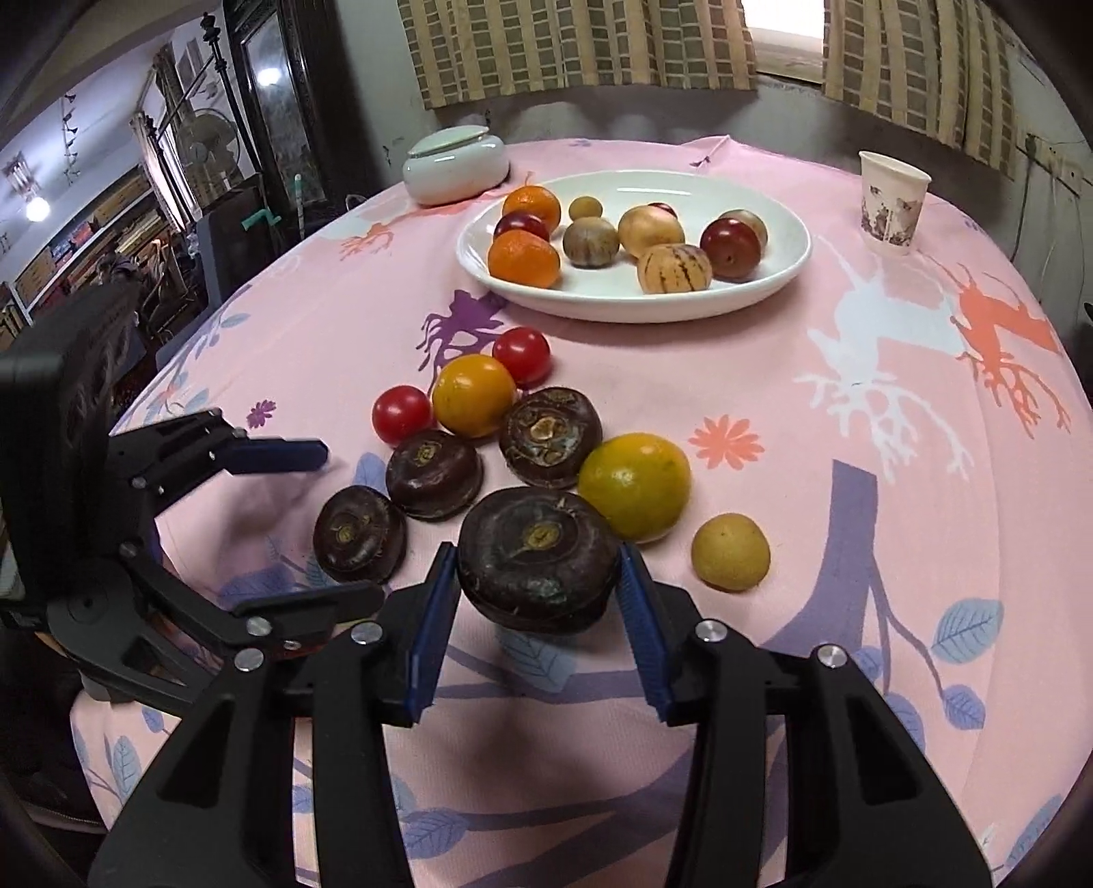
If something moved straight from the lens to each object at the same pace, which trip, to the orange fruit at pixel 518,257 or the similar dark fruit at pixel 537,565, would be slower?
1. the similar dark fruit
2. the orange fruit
2. the orange fruit
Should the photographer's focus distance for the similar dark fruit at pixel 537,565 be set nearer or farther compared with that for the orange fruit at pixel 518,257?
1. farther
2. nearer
2. nearer
